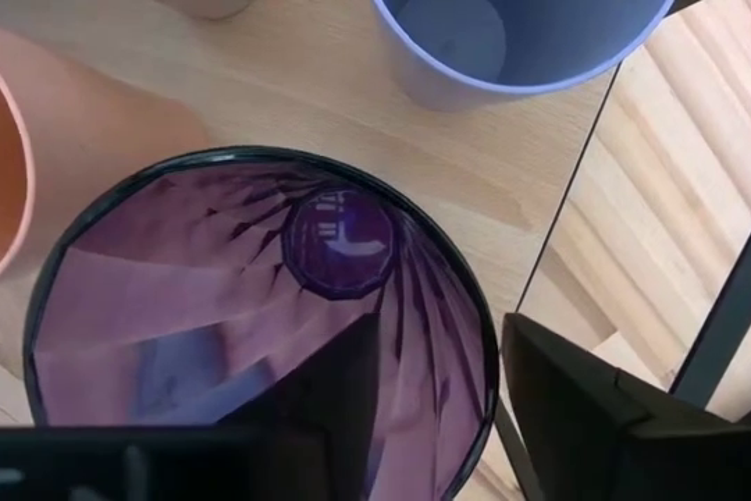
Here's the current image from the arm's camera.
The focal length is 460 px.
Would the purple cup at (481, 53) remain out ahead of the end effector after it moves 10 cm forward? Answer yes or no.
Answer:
yes
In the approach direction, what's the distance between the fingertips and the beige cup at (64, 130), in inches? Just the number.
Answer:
1.1
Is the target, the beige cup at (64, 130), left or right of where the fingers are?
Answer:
left
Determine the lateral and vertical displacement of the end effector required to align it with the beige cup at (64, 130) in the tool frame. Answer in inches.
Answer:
4.0 left, 1.8 up
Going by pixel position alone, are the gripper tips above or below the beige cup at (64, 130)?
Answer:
below
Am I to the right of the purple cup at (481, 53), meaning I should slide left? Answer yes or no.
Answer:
no
